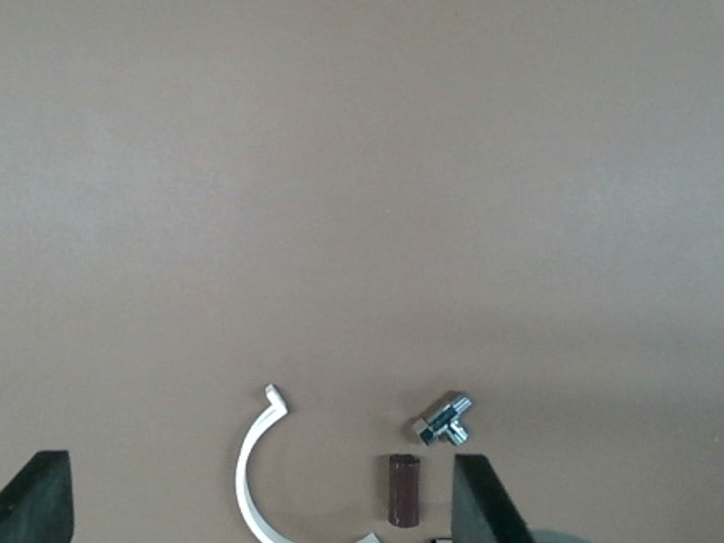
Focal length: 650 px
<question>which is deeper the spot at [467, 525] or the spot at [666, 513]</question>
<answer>the spot at [666, 513]</answer>
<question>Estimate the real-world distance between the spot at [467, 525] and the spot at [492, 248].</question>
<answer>approx. 51.5 centimeters</answer>
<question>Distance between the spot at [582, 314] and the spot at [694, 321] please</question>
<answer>approx. 11.0 centimeters</answer>
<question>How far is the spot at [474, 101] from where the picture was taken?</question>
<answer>approx. 63.2 centimeters</answer>
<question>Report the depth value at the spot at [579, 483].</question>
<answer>approx. 65.7 centimeters</answer>
